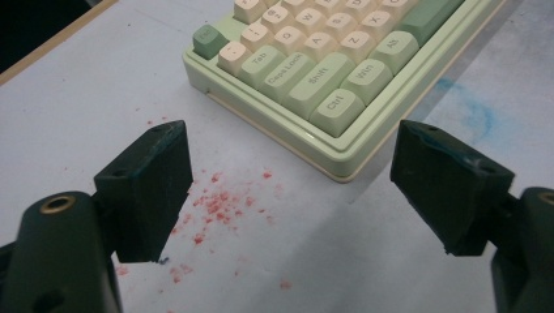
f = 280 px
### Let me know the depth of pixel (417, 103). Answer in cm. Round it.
About 15 cm.

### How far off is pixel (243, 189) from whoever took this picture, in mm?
About 158 mm.

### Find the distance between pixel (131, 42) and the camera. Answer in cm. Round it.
About 29 cm.

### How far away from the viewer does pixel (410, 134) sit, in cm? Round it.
About 9 cm.

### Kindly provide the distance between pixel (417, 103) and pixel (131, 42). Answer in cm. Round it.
About 27 cm.

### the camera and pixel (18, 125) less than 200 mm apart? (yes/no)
No.

